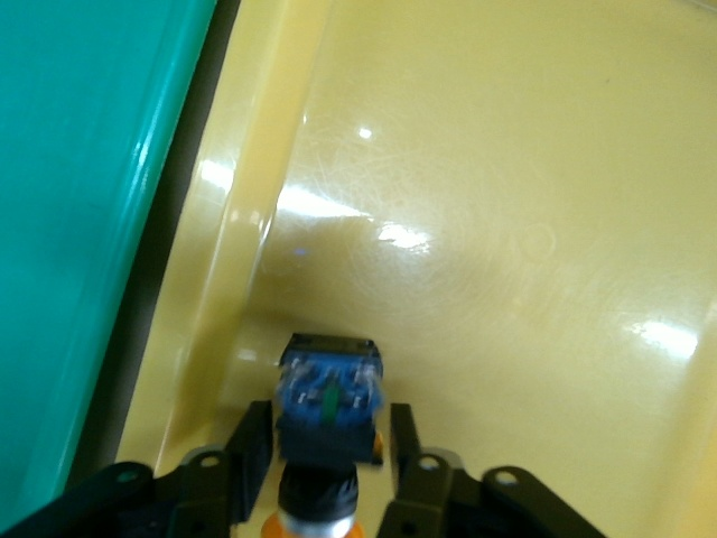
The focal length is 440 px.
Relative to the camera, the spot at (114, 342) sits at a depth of 0.164 meters.
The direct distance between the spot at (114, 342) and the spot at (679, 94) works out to 0.252 meters.
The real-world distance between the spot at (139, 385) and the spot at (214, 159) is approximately 0.081 meters.
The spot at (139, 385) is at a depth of 0.147 meters.
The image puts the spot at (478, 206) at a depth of 0.178 meters.
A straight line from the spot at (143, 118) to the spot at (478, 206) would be 0.130 meters long.
